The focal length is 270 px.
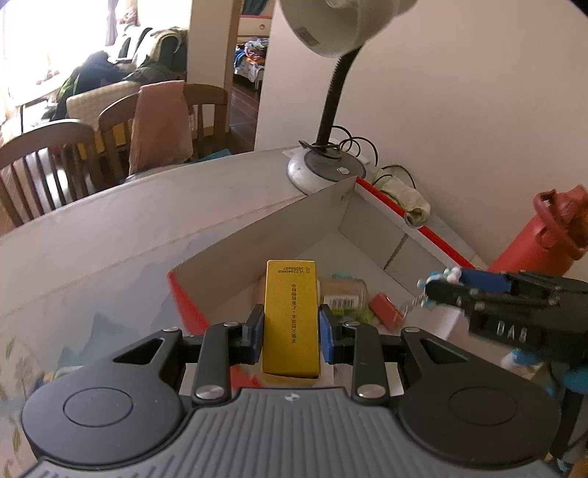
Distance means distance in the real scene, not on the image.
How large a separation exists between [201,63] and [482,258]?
1942mm

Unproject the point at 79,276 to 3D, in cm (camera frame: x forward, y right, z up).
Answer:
(30.1, -29.7, -4.5)

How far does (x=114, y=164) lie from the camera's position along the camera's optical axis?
2.430 ft

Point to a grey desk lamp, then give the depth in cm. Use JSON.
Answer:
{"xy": [325, 169], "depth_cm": 50.2}

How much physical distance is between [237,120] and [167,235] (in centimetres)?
222.2

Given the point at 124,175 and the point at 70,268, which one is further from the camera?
the point at 124,175

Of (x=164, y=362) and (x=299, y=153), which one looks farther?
(x=299, y=153)

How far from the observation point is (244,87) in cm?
292.5

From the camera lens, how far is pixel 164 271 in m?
0.339

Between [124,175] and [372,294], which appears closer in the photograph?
[372,294]

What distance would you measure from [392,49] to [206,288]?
2.117 feet

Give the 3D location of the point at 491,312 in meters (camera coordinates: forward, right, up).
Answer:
(0.134, 0.125, -0.042)

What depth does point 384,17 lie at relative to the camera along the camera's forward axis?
20.1 centimetres

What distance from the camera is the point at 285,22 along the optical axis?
0.705m

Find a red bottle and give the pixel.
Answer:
(540, 239)

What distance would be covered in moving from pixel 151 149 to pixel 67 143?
29.9 cm

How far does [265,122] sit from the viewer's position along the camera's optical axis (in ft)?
3.335

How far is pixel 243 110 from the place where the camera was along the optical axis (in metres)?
2.459

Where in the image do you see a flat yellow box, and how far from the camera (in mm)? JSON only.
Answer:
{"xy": [290, 316], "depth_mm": 132}

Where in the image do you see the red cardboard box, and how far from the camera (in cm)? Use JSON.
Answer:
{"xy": [382, 257], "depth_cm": 39.2}

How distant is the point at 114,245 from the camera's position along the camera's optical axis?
13.68 inches
